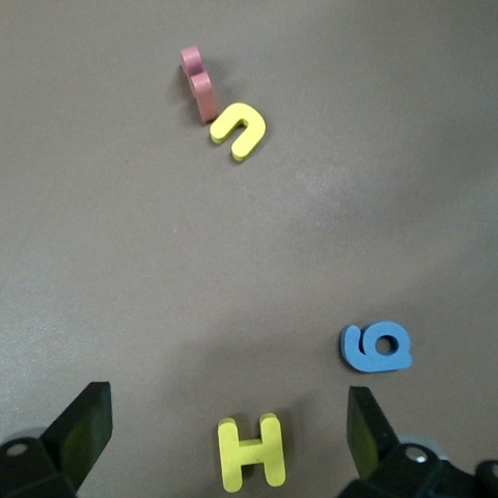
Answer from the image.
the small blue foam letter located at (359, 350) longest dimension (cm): 3.4
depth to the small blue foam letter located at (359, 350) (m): 0.194
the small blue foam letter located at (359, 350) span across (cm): 2.3
